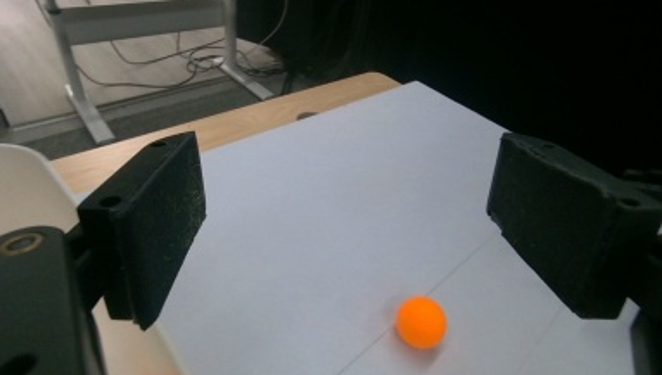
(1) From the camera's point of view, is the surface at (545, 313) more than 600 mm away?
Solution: no
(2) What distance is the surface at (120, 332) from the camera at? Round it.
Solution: 27 cm
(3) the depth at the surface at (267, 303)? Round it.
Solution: 32 cm
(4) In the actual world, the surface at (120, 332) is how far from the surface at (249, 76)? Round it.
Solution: 206 cm
